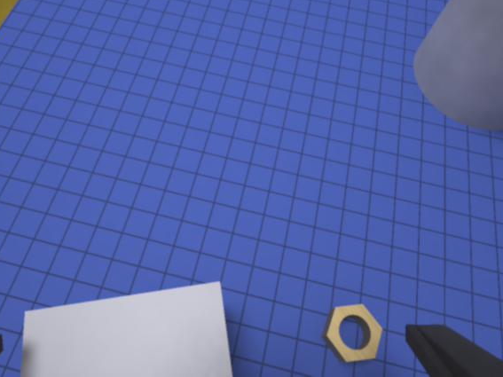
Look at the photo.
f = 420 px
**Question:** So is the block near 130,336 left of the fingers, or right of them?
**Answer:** left

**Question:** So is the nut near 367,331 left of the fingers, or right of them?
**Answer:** right

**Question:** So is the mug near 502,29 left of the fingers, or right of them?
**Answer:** right

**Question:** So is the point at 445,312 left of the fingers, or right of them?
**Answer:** right

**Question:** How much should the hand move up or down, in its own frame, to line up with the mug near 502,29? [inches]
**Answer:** up by 3.3

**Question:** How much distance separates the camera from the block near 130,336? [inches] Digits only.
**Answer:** 4.7

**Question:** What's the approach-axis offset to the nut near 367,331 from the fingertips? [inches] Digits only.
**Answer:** 2.4

